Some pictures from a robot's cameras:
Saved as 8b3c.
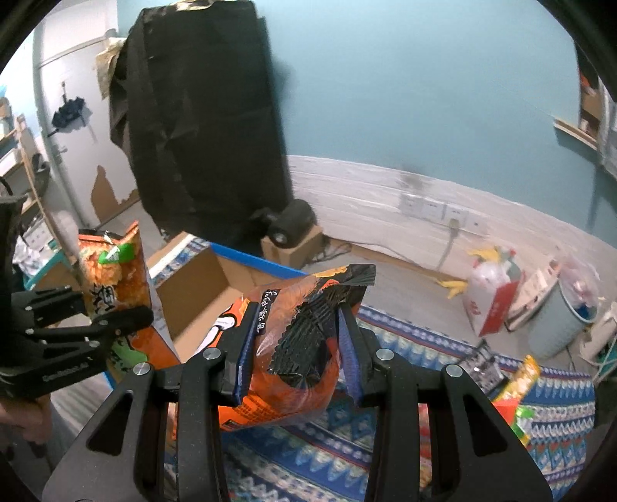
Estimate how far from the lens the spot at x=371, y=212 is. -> 35.4 inches
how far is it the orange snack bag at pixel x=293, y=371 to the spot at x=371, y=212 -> 34.5 inches
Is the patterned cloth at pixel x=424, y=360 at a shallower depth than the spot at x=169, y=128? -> Yep
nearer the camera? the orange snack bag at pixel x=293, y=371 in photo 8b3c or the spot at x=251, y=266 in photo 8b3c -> The orange snack bag at pixel x=293, y=371 in photo 8b3c
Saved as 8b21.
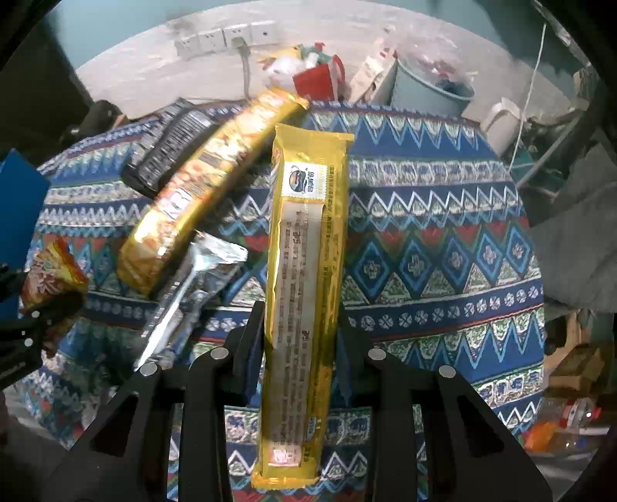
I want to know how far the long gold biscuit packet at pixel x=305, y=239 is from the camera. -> 3.7 inches
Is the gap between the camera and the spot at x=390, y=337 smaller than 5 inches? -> Nope
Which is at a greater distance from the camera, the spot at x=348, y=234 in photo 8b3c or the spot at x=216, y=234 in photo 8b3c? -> The spot at x=348, y=234 in photo 8b3c
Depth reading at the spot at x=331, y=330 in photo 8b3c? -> 4.3 inches
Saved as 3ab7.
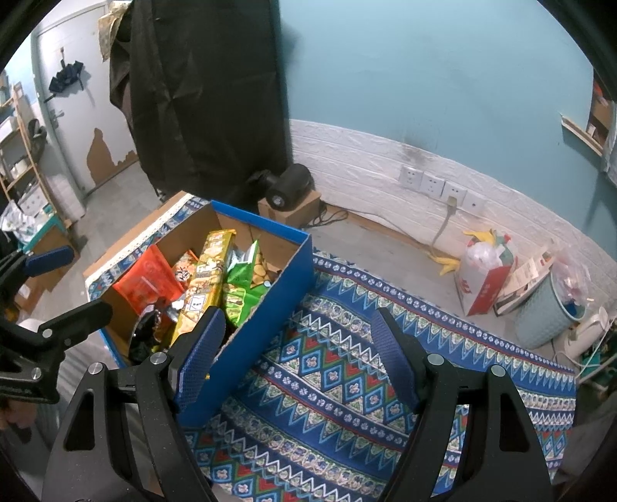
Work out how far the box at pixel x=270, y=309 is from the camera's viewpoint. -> 11.2 inches
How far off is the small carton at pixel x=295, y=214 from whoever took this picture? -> 38.1 inches
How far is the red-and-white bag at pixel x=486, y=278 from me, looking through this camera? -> 21.2 inches
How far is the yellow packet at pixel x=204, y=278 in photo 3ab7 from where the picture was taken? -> 10.7 inches
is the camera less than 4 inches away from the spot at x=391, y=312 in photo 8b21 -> Nope
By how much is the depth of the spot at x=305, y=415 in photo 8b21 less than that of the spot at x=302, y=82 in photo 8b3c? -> 24.9 inches
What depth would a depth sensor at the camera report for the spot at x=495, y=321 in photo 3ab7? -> 25.1 inches
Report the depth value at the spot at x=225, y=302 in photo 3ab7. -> 10.6 inches
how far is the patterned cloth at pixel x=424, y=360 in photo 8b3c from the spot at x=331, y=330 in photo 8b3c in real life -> 11.2 inches
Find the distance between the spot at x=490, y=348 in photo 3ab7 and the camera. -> 10.5 inches
